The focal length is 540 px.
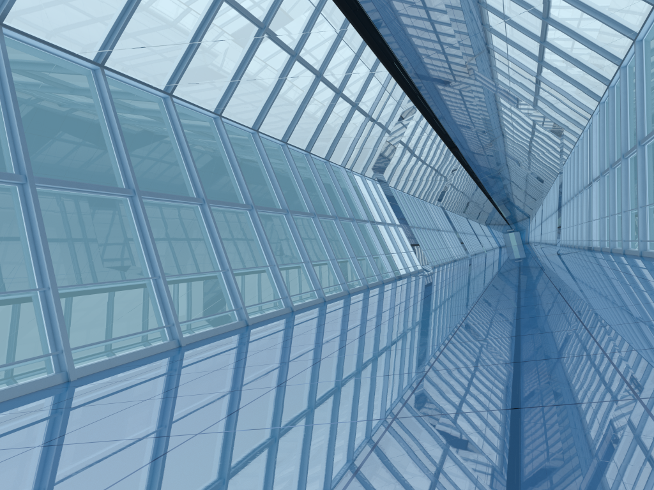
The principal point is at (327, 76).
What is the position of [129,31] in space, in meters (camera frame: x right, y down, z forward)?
(-2.74, -0.63, 7.49)

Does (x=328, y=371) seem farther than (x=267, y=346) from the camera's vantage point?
No

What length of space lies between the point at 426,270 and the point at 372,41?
15550 mm

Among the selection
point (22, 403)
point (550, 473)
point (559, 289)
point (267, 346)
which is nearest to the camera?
point (550, 473)

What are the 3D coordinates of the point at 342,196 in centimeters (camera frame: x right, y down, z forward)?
(56, 432, 1950)

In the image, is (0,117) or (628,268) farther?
(0,117)

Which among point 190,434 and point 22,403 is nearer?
point 190,434

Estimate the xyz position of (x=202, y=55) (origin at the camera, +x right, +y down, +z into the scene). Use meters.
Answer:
(-1.93, -0.32, 8.42)

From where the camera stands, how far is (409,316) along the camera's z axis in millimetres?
6534

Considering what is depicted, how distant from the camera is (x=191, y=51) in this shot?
8230 mm

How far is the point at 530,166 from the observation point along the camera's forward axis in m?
27.0

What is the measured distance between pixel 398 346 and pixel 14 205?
50.3 meters

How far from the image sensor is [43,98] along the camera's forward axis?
48776 mm

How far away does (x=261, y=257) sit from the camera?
107ft

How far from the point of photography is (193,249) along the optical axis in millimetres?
36477

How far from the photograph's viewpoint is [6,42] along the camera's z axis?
2002 inches

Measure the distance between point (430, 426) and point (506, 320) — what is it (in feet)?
10.0

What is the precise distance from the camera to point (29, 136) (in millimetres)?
47758

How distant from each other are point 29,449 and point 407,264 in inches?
745

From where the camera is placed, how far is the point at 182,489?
1.96m

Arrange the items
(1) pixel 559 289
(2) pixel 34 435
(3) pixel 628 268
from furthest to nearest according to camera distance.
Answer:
(3) pixel 628 268 > (1) pixel 559 289 > (2) pixel 34 435

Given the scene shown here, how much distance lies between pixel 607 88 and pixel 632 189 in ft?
30.2

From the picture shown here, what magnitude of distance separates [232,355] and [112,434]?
109 inches
